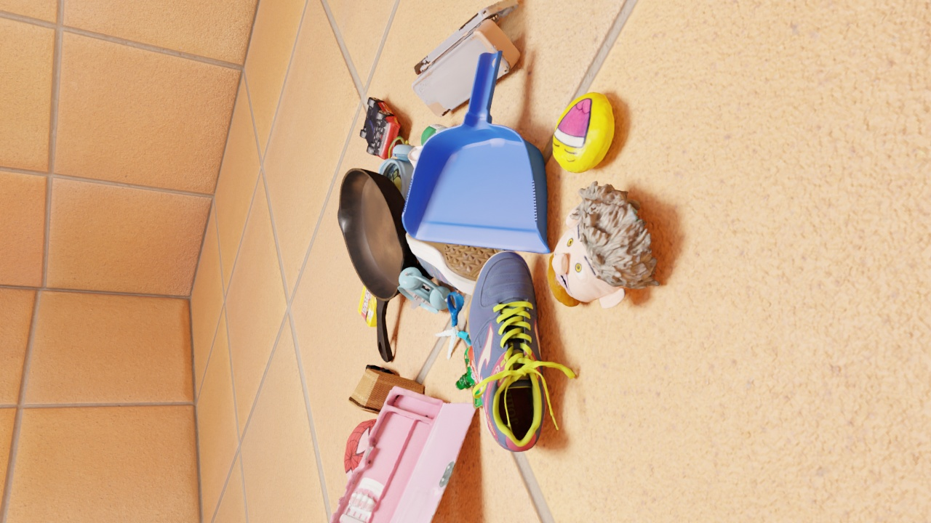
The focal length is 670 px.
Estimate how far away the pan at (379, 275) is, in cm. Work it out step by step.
Opposite edges: (350, 169), (390, 362)
Actual size across the view ≈ 33.9 cm
Size in the image = sqrt((390 - 350)^2 + (362 - 169)^2) = 197 px
Distance = focal length * actual size / size in the image = 670 * 33.9 / 197 = 115.3 cm
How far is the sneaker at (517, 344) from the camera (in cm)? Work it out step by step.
Opposite edges: (486, 262), (557, 427)
Actual size across the view ≈ 21.4 cm
Size in the image = sqrt((557 - 486)^2 + (427 - 262)^2) = 180 px
Distance = focal length * actual size / size in the image = 670 * 21.4 / 180 = 79.7 cm
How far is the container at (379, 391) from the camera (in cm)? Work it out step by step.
Opposite edges: (365, 370), (424, 393)
Actual size across the view ≈ 10.3 cm
Size in the image = sqrt((424 - 365)^2 + (393 - 370)^2) = 63 px
Distance = focal length * actual size / size in the image = 670 * 10.3 / 63 = 109.5 cm
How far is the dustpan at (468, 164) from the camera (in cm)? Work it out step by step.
Opposite edges: (484, 52), (483, 248)
Actual size across the view ≈ 26.2 cm
Size in the image = sqrt((484 - 483)^2 + (248 - 52)^2) = 196 px
Distance = focal length * actual size / size in the image = 670 * 26.2 / 196 = 89.6 cm
